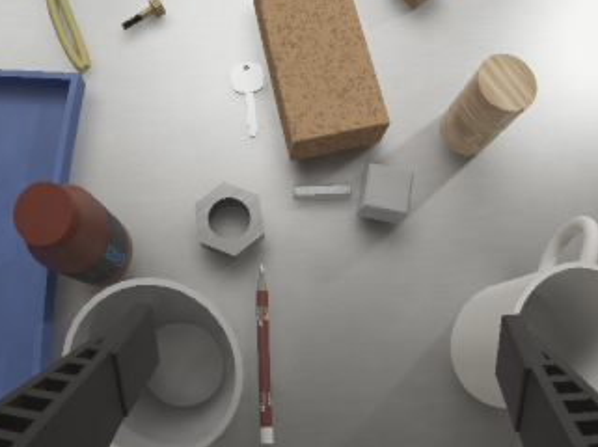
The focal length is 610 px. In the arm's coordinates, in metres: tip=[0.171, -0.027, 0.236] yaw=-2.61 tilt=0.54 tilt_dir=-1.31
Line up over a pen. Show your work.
Pen: pixel (263, 362)
Where the gripper would land: (289, 346)
Offset right in the image ≈ -0.015 m
Offset up in the image ≈ -0.010 m
Image right, in the arm's axes = (cos(yaw), sin(yaw)) = (cos(-2.61), sin(-2.61)) = (-0.862, -0.507)
Image up, in the arm's axes = (-sin(yaw), cos(yaw)) = (0.507, -0.862)
Move = offset right × image right + offset up × image up = -0.015 × (-0.862, -0.507) + (-0.010) × (0.507, -0.862) = (0.008, 0.016) m
Goal = tip + move = (0.171, -0.027) + (0.008, 0.016) = (0.179, -0.011) m
Length of the move = √(0.008² + 0.016²) = 0.018 m
Lined up before moving (within 0.02 m)? 0.018 < 0.02, so yes
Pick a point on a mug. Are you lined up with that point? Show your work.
Mug: pixel (561, 317)
Where the gripper would land: (289, 346)
Offset right in the image ≈ 0.173 m
Offset up in the image ≈ 0.018 m
Image right, in the arm's axes = (cos(yaw), sin(yaw)) = (cos(-2.61), sin(-2.61)) = (-0.862, -0.507)
Image up, in the arm's axes = (-sin(yaw), cos(yaw)) = (0.507, -0.862)
Move = offset right × image right + offset up × image up = 0.173 × (-0.862, -0.507) + 0.018 × (0.507, -0.862) = (-0.140, -0.103) m
Goal = tip + move = (0.171, -0.027) + (-0.140, -0.103) = (0.031, -0.130) m
Length of the move = √((-0.140)² + (-0.103)²) = 0.174 m
Lined up (within 0.02 m)? 0.174 ≥ 0.02, so no
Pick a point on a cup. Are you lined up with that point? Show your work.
Cup: pixel (179, 371)
Where the gripper would land: (289, 346)
Offset right in the image ≈ -0.064 m
Offset up in the image ≈ -0.019 m
Image right, in the arm's axes = (cos(yaw), sin(yaw)) = (cos(-2.61), sin(-2.61)) = (-0.862, -0.507)
Image up, in the arm's axes = (-sin(yaw), cos(yaw)) = (0.507, -0.862)
Move = offset right × image right + offset up × image up = -0.064 × (-0.862, -0.507) + (-0.019) × (0.507, -0.862) = (0.046, 0.049) m
Goal = tip + move = (0.171, -0.027) + (0.046, 0.049) = (0.217, 0.022) m
Length of the move = √(0.046² + 0.049²) = 0.067 m
Lined up (within 0.02 m)? 0.067 ≥ 0.02, so no
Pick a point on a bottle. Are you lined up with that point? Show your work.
Bottle: pixel (73, 233)
Where the gripper would land: (289, 346)
Offset right in the image ≈ -0.106 m
Offset up in the image ≈ 0.044 m
Image right, in the arm's axes = (cos(yaw), sin(yaw)) = (cos(-2.61), sin(-2.61)) = (-0.862, -0.507)
Image up, in the arm's axes = (-sin(yaw), cos(yaw)) = (0.507, -0.862)
Move = offset right × image right + offset up × image up = -0.106 × (-0.862, -0.507) + 0.044 × (0.507, -0.862) = (0.114, 0.016) m
Goal = tip + move = (0.171, -0.027) + (0.114, 0.016) = (0.285, -0.011) m
Length of the move = √(0.114² + 0.016²) = 0.115 m
Lined up (within 0.02 m)? 0.115 ≥ 0.02, so no
